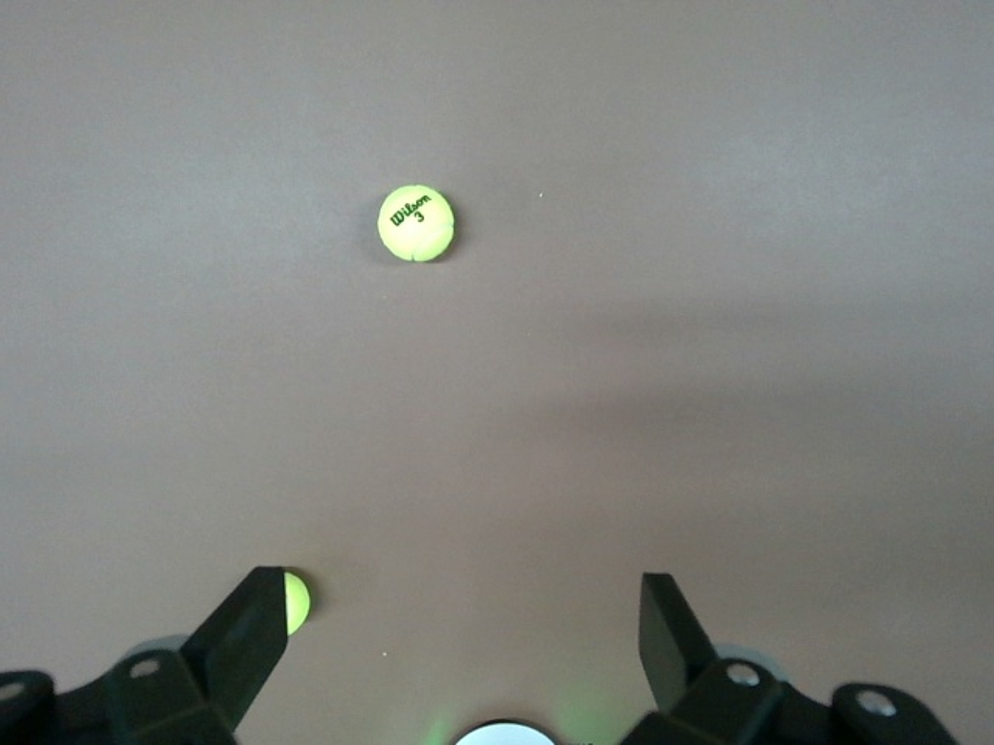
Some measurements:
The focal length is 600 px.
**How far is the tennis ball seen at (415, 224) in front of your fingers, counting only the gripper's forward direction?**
0.380 m

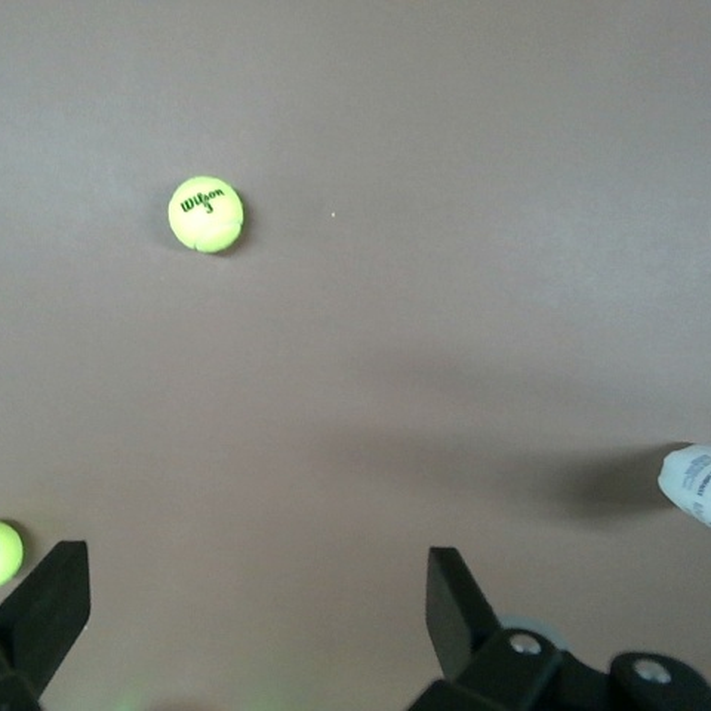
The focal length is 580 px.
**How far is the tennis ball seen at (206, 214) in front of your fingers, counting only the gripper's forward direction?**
0.363 m

